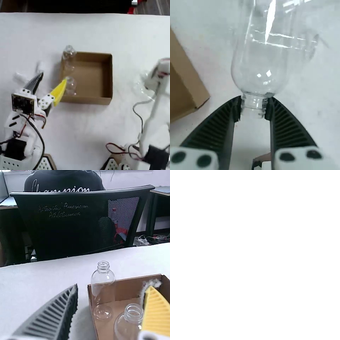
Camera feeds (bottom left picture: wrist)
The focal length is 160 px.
If I'm looking through this camera, how far away is the surface at 121,184?
=> Around 71.9 in.
I want to know how far the surface at 8,314 is from the camera.
=> Around 15.1 in.
Need depth of the surface at 130,288 from the camera.
=> Around 14.4 in.
